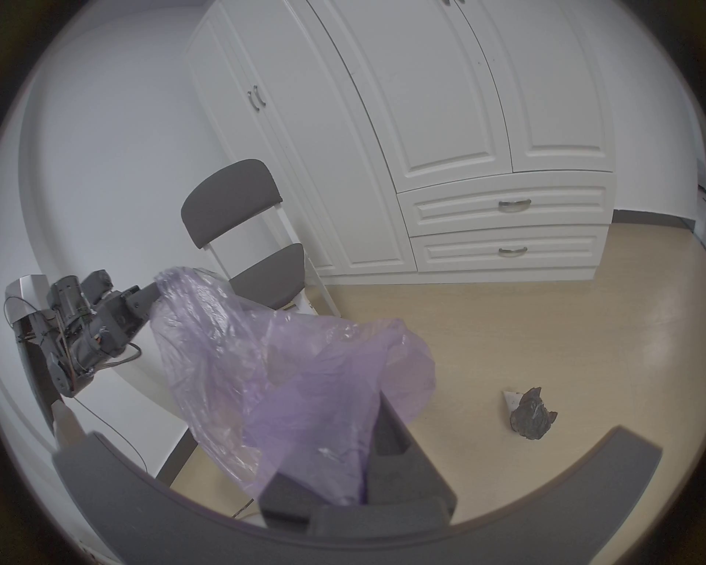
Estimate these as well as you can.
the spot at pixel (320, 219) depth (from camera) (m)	0.88
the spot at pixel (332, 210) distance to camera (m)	0.82
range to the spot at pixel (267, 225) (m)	1.07
